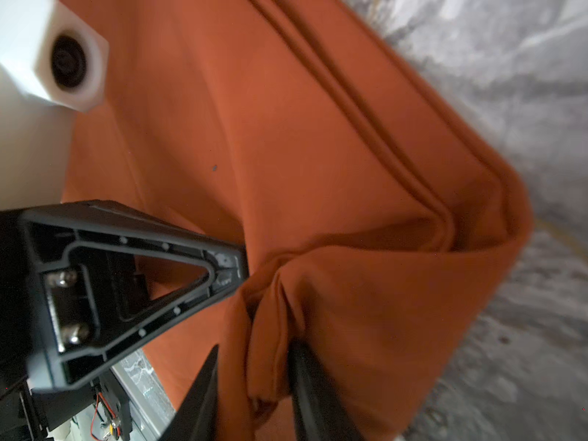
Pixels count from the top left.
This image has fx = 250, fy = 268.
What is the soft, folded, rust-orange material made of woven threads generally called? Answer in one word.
Fabric
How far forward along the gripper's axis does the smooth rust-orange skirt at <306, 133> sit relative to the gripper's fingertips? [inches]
0.6
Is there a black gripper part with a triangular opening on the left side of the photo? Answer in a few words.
Yes, there is.
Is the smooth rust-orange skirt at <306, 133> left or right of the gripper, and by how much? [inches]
0.5 to the right
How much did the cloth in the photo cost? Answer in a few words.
Can't tell from the photo.
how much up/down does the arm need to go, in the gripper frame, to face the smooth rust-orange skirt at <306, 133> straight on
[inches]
3.0 up
